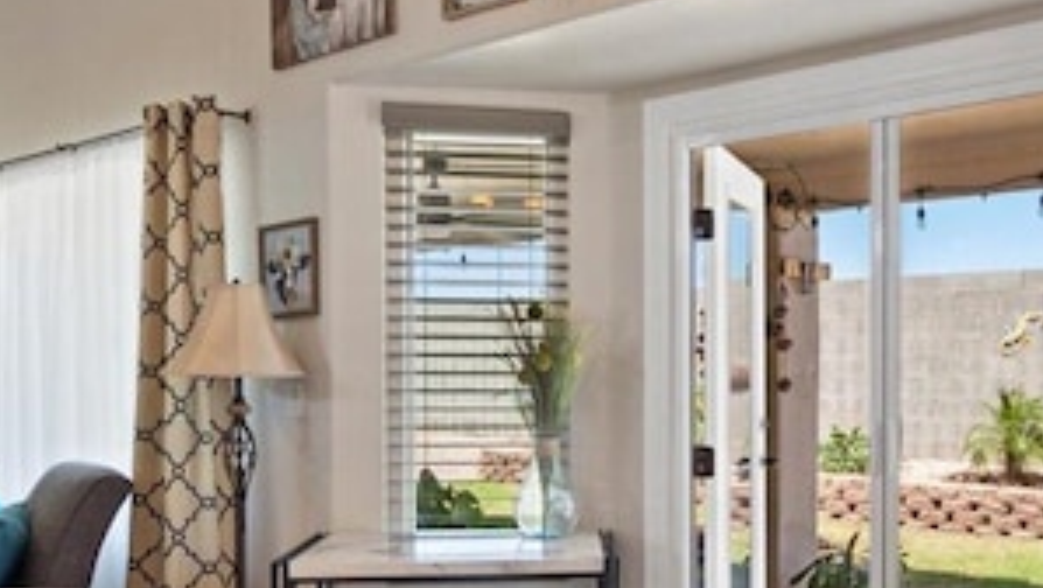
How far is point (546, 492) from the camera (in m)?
3.15
